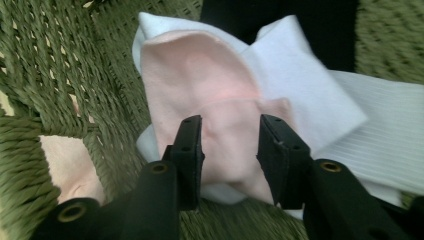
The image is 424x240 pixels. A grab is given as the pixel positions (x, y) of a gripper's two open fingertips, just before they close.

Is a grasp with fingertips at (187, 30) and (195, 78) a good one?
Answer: Yes

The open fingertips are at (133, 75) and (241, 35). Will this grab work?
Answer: No

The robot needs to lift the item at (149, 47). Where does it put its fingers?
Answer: [[180, 106], [202, 15]]

